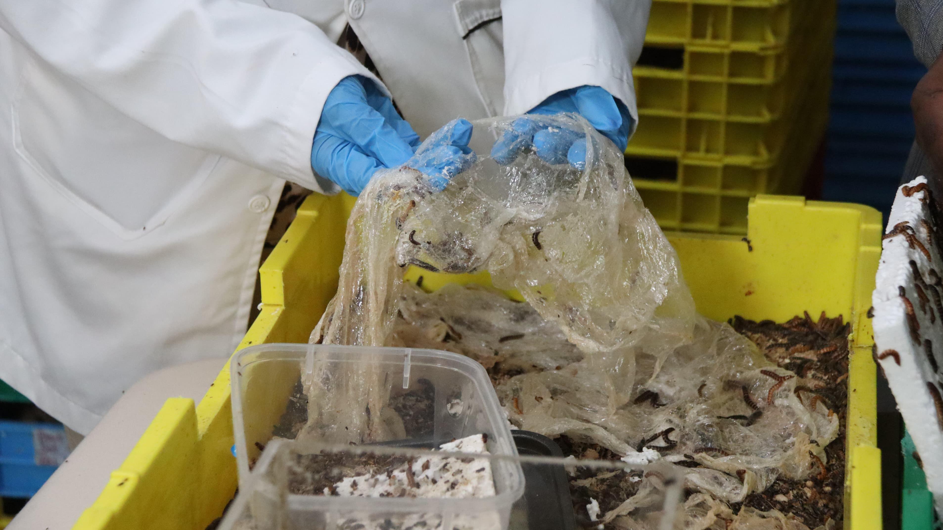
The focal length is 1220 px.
The 3D distance between the lab coat pocket at (x=103, y=155) and the white foam fragment at (x=430, y=475) comes to 44.6cm.
Of the lab coat pocket at (x=103, y=155) and the clear plastic container at (x=412, y=394), the camera is closer to the clear plastic container.
